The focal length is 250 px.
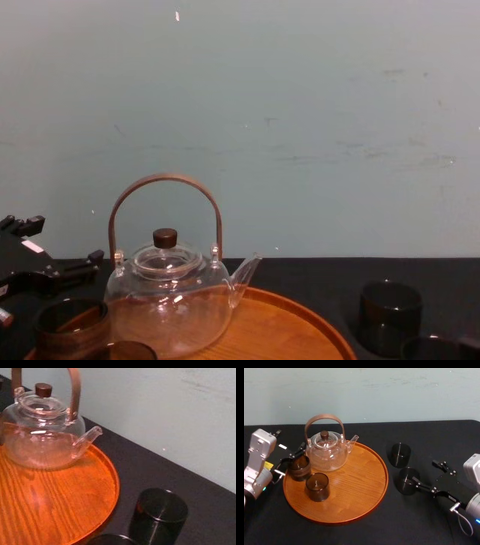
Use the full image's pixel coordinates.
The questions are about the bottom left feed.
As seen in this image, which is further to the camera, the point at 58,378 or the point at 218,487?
the point at 58,378

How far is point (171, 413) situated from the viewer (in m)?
0.532

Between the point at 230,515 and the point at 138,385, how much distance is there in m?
0.327

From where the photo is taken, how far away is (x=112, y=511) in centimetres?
35.2

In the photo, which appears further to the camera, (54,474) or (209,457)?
(209,457)

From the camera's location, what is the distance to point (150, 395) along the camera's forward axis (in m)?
0.549

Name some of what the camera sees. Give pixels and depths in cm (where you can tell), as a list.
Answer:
- twin glass [160,518]
- tray [17,511]: 32.8 cm

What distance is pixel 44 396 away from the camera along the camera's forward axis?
1.331ft

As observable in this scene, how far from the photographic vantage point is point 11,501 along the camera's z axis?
34.3 cm

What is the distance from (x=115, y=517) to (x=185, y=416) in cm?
27.1

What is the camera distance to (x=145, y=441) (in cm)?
59.0

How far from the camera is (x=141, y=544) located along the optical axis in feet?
1.031

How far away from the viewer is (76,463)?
45.5 centimetres

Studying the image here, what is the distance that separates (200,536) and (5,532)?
260 mm

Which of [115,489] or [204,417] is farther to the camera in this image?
[204,417]

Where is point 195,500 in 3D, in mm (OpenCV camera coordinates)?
(134, 76, 429)

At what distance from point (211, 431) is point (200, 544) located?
0.239 m

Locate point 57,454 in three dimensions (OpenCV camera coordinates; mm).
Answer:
(-95, -2, 407)
